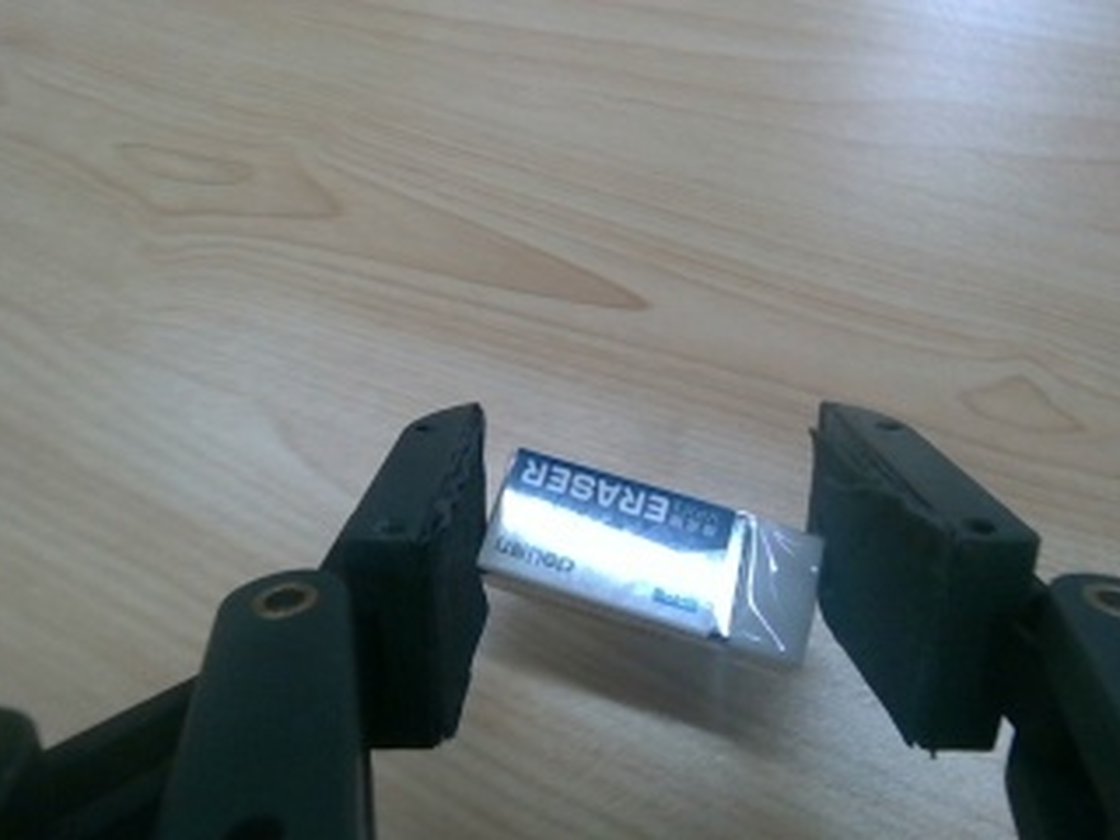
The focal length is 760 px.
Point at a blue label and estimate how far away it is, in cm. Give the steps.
Position in the image: (691, 523)
Edges: (514, 473), (729, 536)
Apparent span = √((729 - 514)² + (536 - 473)²) = 224 px
Real span ≈ 2.5 cm
Depth = focal length × real span / apparent span = 760 × 2.5 / 224 = 8.5 cm
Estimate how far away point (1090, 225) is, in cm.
16.0
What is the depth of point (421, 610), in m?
0.07
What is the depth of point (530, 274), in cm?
16.0
